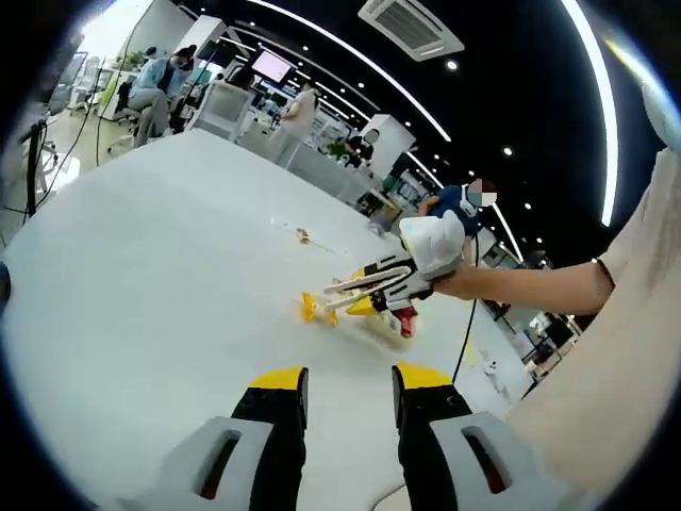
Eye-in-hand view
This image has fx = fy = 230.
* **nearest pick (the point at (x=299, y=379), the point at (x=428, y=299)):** the point at (x=299, y=379)
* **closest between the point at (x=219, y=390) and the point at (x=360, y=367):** the point at (x=219, y=390)
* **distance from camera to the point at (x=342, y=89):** 470 cm
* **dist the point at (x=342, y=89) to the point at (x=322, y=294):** 629 cm
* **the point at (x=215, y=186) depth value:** 47 cm
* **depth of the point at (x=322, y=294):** 42 cm
